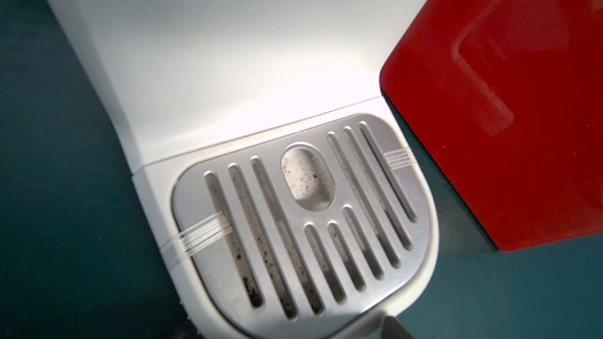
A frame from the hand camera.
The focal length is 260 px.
the coffee machine @ (244, 44) horizontal side vs hand:
left
the coffee machine @ (244, 44) z distance from camera (cm):
8
